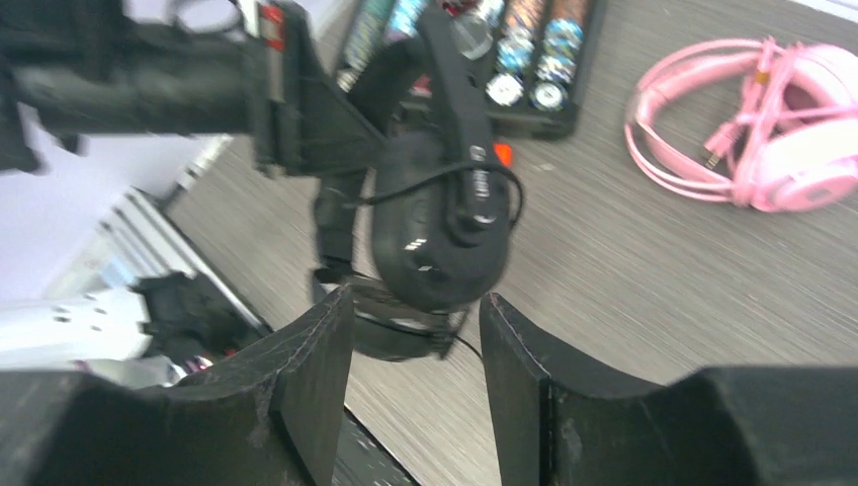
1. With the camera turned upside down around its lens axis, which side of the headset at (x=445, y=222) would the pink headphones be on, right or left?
left
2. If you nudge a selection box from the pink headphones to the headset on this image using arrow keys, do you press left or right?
left
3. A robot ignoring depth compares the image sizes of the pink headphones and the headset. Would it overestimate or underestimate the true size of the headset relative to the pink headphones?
overestimate
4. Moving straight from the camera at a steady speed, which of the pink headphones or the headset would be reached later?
the pink headphones
